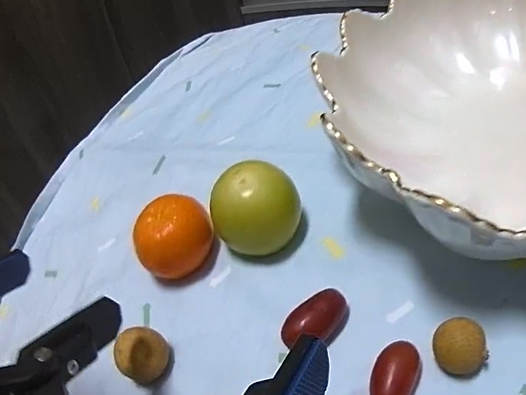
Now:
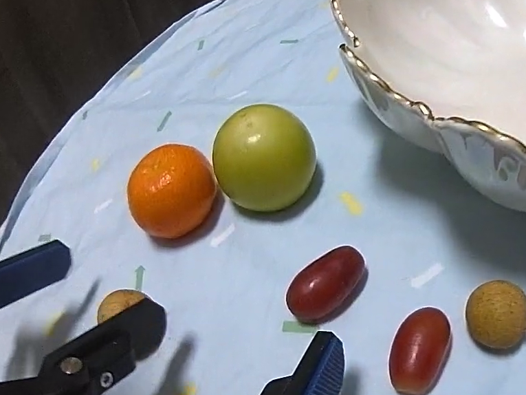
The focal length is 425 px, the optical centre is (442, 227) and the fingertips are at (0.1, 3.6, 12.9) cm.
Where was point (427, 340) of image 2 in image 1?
[400, 368]
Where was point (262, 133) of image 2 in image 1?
[254, 189]
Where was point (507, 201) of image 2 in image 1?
[464, 251]
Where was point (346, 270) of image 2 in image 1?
[331, 309]
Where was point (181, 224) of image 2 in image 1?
[184, 266]
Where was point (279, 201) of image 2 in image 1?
[270, 246]
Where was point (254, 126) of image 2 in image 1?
[247, 182]
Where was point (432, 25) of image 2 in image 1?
[404, 75]
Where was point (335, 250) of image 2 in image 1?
[321, 292]
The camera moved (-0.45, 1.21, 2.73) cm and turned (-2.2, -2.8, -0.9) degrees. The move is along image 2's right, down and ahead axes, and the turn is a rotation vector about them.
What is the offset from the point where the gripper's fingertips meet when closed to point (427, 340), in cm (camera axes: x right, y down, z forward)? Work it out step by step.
Match in image 1: (400, 368)
Lens distortion: small
Corrected for the turn = (400, 368) rotated by (2.2, 2.8, 0.9) degrees = (419, 349)
Disparity in y = 349 - 340 = 9 px, too small to triangulate
Depth by eye ~ 13.2 cm
Right of the camera = (x - centre x) * depth / focal length = (427 - 442) * 13.2 / 425 = -0.5 cm
Down from the camera = (y - centre y) * depth / focal length = (340 - 227) * 13.2 / 425 = 3.5 cm
Offset = (right, down, depth) - fingertips = (-0.5, 3.5, 13.2) - (0.1, 3.6, 12.9) = (-0.6, -0.1, 0.3) cm
Between the fingers? yes
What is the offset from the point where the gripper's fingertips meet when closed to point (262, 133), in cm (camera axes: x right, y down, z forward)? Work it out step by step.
Match in image 1: (254, 189)
Lens distortion: too large to triangulate
Depth by eye ~ 15.9 cm
Right of the camera ~ -7.4 cm
Down from the camera ~ -3.8 cm
Offset = (right, down, depth) - fingertips = (-7.4, -3.8, 15.9) - (0.1, 3.6, 12.9) = (-7.5, -7.4, 3.0) cm
Between the fingers? no
